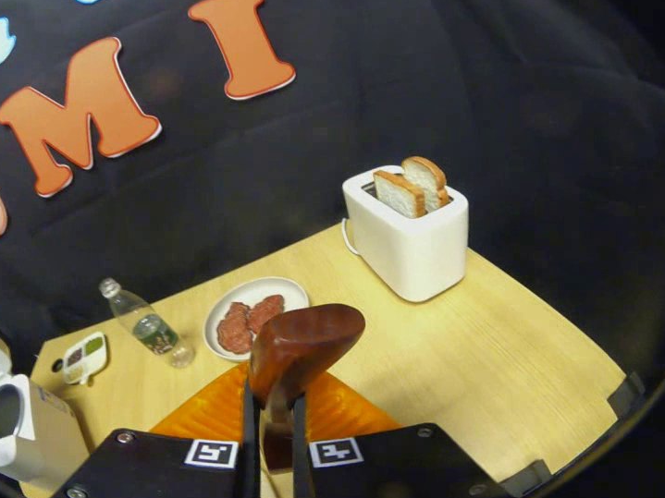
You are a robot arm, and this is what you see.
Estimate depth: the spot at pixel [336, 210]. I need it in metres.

0.741

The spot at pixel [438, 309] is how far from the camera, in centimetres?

43.2

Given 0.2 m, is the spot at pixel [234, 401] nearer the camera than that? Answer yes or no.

yes

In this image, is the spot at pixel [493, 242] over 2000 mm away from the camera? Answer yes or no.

no

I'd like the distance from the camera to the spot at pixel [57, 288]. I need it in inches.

22.5

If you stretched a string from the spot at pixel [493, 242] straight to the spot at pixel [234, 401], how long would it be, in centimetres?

104.1

